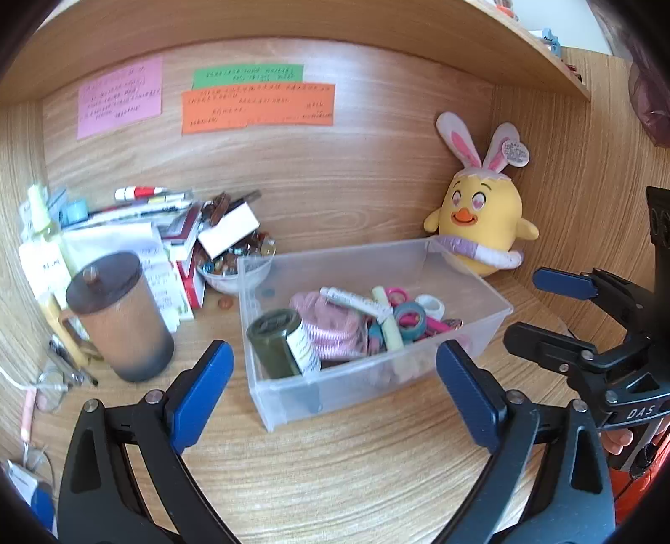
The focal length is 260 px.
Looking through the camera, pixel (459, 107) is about 350mm away.
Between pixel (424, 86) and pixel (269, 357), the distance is 429mm.
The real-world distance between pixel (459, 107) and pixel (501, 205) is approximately 195mm.
